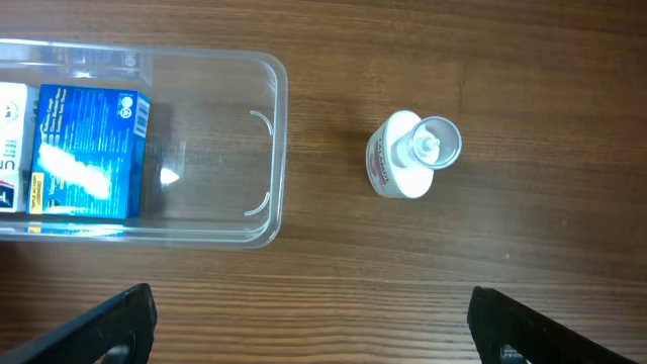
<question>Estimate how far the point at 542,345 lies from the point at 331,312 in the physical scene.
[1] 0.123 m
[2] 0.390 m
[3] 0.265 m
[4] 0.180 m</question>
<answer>3</answer>
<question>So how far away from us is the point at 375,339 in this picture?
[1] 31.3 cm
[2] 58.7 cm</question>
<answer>1</answer>
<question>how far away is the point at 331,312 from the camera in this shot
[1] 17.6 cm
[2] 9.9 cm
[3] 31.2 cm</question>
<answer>3</answer>
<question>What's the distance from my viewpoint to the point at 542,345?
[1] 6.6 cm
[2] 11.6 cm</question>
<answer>1</answer>
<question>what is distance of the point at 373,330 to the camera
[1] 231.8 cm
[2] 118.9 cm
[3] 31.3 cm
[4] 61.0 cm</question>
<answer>3</answer>
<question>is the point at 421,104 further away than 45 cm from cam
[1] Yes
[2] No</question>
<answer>2</answer>
